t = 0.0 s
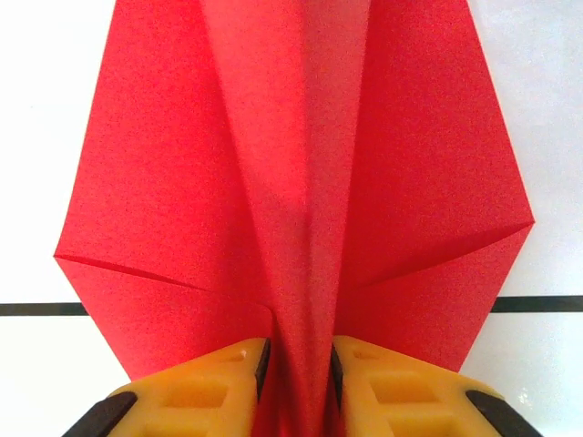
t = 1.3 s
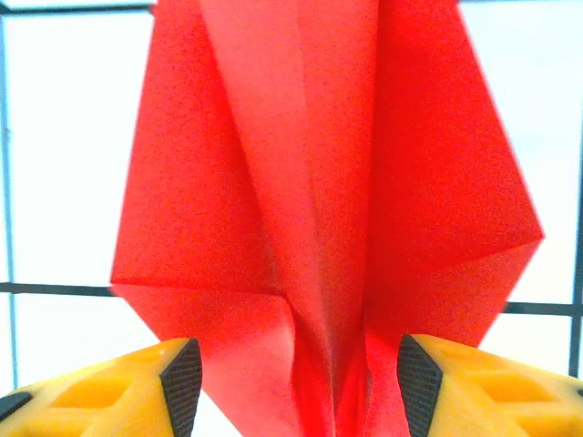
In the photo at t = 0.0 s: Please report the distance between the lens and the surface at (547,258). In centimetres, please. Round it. 8 centimetres.
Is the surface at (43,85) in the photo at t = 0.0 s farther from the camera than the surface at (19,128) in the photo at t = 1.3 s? No.
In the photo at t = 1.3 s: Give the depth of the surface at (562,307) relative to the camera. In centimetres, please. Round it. 12 centimetres.
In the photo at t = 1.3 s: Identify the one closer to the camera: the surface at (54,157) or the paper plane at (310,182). The paper plane at (310,182).
